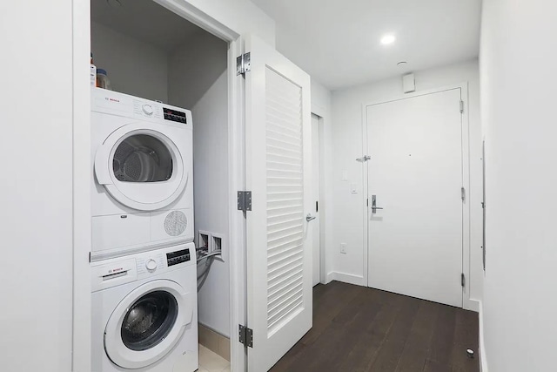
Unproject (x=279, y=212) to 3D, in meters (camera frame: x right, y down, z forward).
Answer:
(0.01, 0.18, 1.78)

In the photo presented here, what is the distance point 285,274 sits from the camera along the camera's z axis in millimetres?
1840

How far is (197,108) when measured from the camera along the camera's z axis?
202 cm

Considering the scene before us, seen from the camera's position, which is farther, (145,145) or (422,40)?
(422,40)

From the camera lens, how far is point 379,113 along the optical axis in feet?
9.66

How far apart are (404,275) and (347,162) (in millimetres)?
1439

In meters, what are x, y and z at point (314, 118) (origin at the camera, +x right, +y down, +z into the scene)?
(0.45, -0.85, 3.16)

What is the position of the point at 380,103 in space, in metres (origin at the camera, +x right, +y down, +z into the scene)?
(1.18, -0.96, 2.94)

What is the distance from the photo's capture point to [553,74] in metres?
0.43

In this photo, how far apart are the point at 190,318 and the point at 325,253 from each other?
197 centimetres

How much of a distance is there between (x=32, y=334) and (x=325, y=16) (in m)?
2.31

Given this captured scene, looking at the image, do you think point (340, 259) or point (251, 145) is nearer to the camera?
point (251, 145)

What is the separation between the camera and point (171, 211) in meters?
1.53

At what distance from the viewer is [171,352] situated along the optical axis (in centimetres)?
149

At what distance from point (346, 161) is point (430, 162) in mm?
908

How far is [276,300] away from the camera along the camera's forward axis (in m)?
1.75

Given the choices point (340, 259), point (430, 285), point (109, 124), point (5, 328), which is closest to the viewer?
point (5, 328)

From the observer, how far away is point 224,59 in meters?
1.83

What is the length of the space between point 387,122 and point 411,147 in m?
0.39

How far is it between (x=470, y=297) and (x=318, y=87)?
272 cm

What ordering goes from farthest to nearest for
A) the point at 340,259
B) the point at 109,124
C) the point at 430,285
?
1. the point at 340,259
2. the point at 430,285
3. the point at 109,124

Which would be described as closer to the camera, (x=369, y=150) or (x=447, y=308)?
(x=447, y=308)

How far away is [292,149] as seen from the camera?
1931mm
